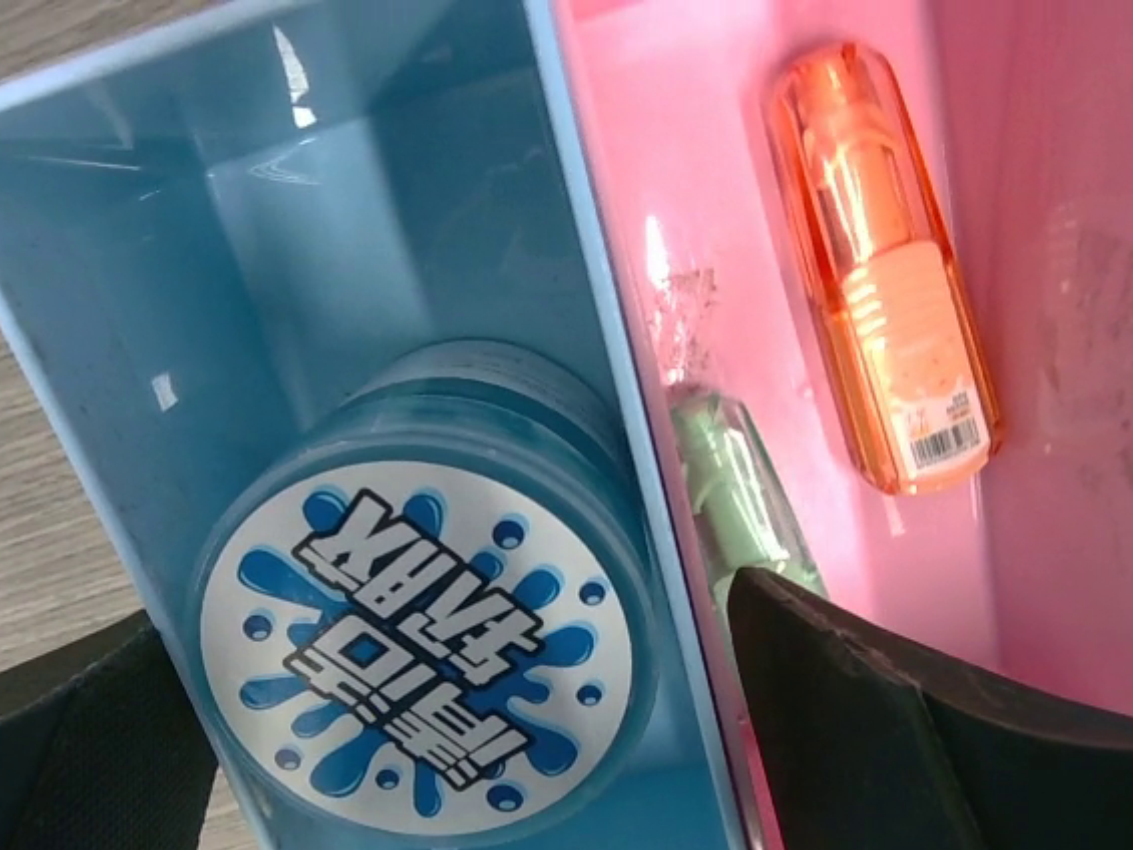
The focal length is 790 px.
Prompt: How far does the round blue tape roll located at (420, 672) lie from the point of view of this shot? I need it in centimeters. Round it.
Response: 10 centimeters.

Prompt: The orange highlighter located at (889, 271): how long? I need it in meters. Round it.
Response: Maybe 0.09 meters.

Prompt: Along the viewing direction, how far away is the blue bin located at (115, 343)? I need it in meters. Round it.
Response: It's 0.11 meters away.

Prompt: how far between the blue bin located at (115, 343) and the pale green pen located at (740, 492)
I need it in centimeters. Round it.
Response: Estimated: 11 centimeters.

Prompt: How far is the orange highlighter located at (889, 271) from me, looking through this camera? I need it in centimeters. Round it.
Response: 14 centimeters, roughly.

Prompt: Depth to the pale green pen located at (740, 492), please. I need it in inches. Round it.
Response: It's about 6 inches away.

